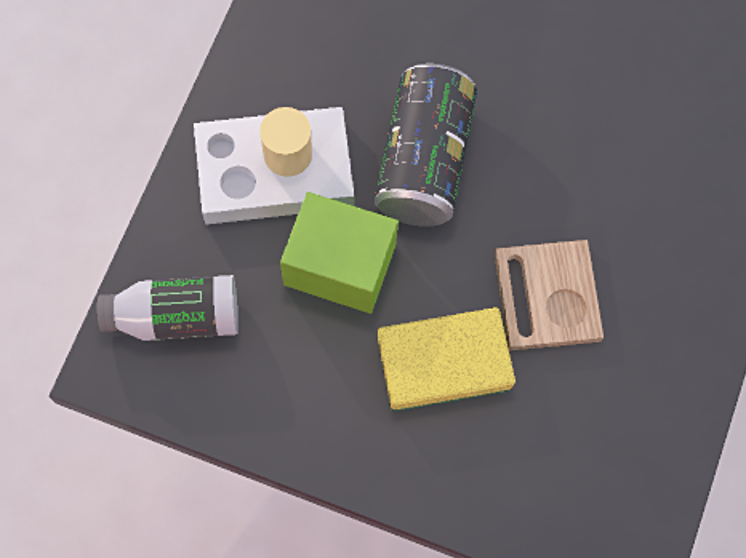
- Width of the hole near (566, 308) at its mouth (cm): 3.3 centimetres
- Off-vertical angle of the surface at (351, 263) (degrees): 90 deg
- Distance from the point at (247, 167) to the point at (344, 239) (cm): 11.7 centimetres
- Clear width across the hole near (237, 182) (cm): 3.0 centimetres
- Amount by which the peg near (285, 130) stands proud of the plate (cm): 4.6 centimetres
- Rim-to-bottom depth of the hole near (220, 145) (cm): 1.7 centimetres
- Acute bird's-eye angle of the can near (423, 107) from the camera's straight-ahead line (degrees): 8 deg
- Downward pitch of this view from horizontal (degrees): 72 deg
